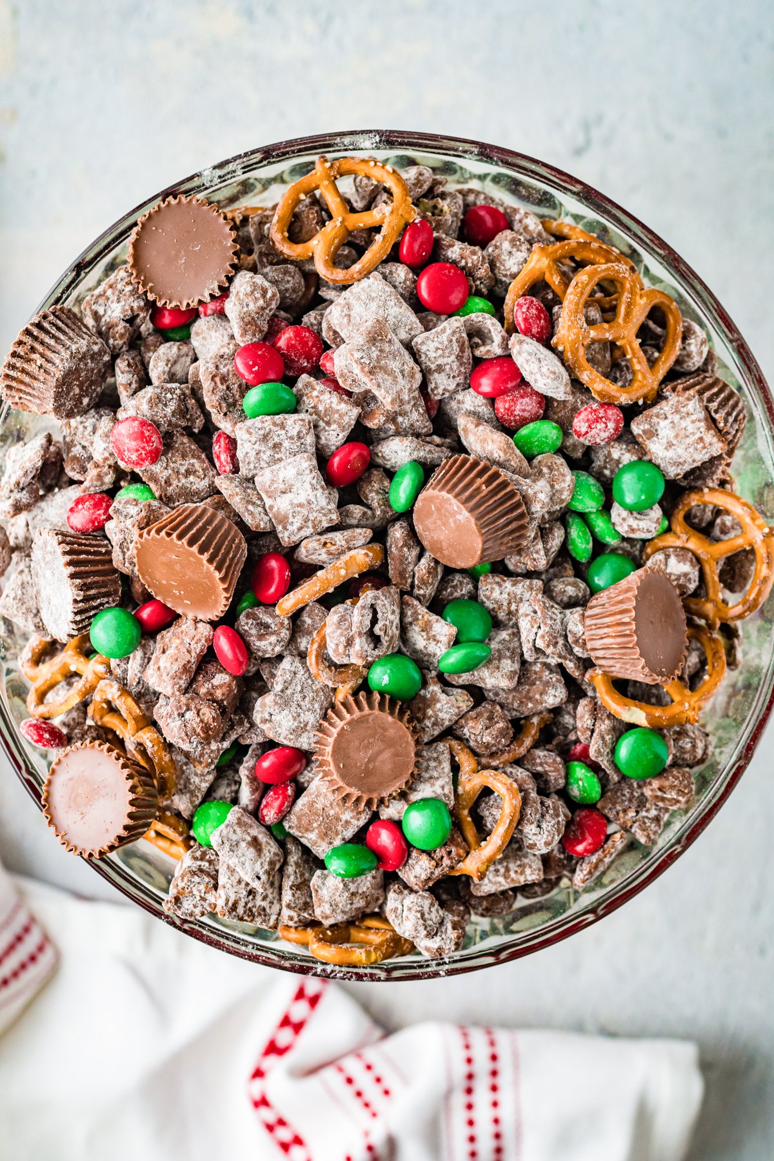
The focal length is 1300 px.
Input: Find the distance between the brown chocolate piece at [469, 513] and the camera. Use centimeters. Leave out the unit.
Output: 31.8
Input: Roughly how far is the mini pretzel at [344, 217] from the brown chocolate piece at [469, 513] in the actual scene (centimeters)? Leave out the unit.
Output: 8.8
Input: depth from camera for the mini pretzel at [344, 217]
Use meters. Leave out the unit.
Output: 0.341
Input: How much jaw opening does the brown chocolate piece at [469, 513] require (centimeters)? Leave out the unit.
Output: 2.8
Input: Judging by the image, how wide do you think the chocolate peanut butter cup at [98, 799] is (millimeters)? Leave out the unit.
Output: 30
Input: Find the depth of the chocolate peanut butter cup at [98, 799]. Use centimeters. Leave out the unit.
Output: 33.9
